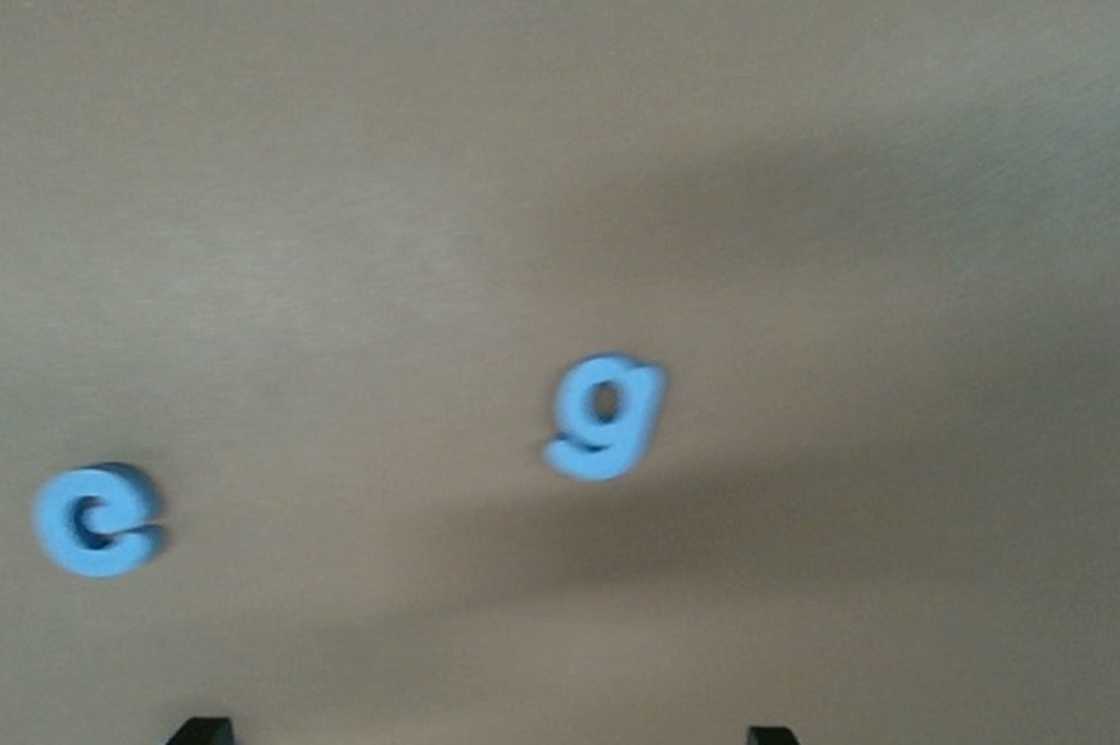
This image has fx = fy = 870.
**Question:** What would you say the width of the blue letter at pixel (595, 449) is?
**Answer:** 2.6 centimeters.

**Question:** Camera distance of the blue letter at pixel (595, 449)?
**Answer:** 23.2 centimeters.

